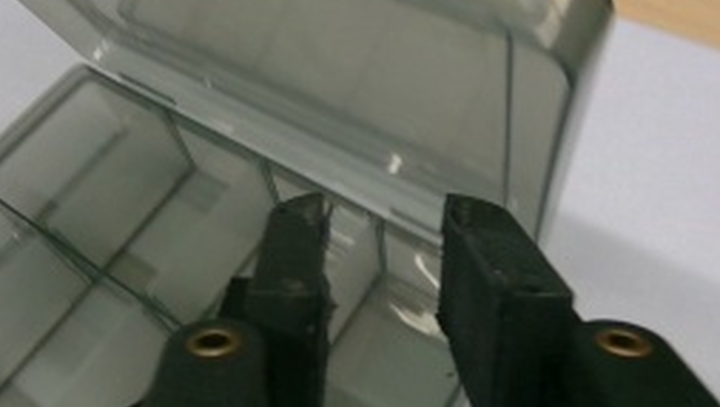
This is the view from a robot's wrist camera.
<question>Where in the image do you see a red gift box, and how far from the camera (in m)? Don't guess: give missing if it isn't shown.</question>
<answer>missing</answer>
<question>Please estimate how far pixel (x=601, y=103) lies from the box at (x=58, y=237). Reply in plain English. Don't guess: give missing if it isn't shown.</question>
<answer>Estimated: 0.226 meters.</answer>
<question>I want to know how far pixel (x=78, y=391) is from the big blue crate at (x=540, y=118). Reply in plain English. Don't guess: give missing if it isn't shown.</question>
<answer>missing</answer>
